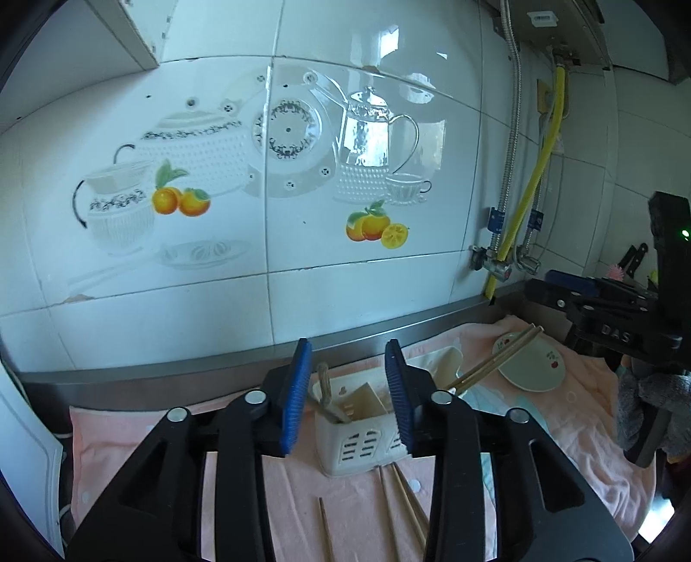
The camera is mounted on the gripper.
(1) I need the actual distance from the spot at pixel (427, 187) to the spot at pixel (267, 177), not the on-screen one. Report lengths in millimetres.
Solution: 223 mm
(2) I need the actual distance from the spot at pixel (184, 206) to the spot at pixel (283, 348), not the on-screen one. Report lengths in millimetres.
Solution: 224 mm
(3) I need the actual distance from the spot at pixel (362, 327) to the spot at pixel (344, 114), not the on-screen one. Report lengths in millimetres.
Solution: 302 mm
(4) Is the camera more than 1000 mm away from the spot at pixel (362, 327)? Yes or no?
Solution: no
(5) The spot at pixel (267, 177) — depth? Report lengths in millimetres.
Solution: 259 mm
